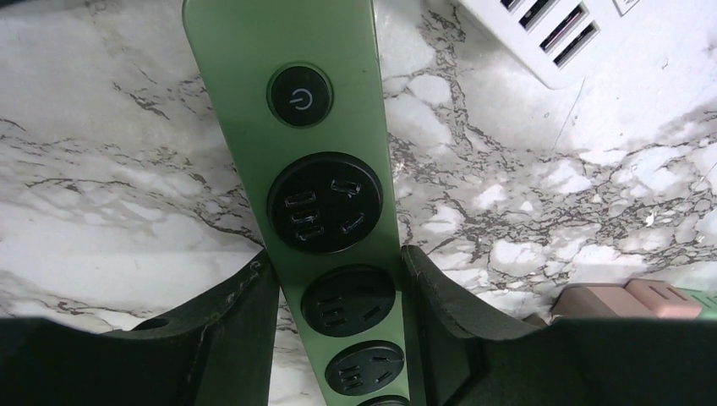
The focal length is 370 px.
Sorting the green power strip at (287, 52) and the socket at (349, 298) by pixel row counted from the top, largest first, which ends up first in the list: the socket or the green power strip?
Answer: the socket
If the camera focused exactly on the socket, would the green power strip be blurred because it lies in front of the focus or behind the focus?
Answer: in front of the focus
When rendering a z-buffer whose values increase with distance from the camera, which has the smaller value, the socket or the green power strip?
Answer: the green power strip
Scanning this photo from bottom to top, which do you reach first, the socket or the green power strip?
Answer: the socket
